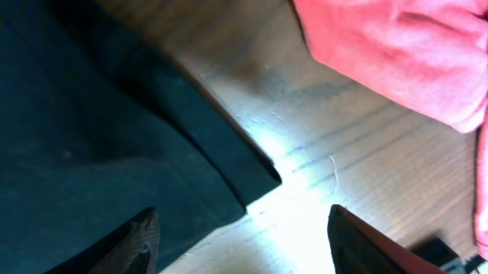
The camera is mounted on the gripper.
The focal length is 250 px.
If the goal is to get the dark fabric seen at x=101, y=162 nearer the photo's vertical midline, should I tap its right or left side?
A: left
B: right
A

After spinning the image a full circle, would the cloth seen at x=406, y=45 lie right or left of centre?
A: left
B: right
B

